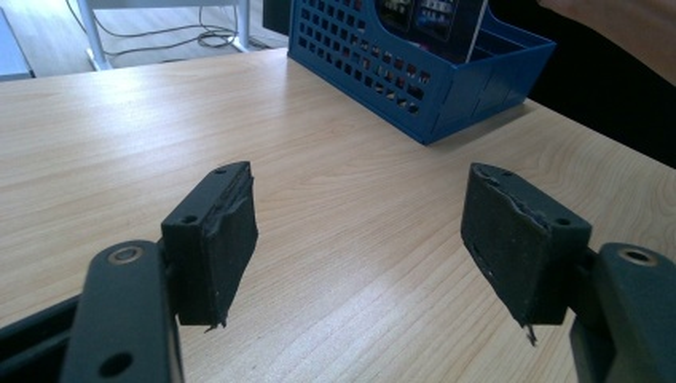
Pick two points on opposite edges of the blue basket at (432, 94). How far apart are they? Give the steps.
Actual size ≈ 32.8 cm
Opposite edges: (300, 63), (533, 83)
Size in the image = √((533 − 300)² + (83 − 63)²) = 234 px
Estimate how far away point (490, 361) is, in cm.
20.5
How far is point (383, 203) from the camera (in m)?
0.294
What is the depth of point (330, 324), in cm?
20.5
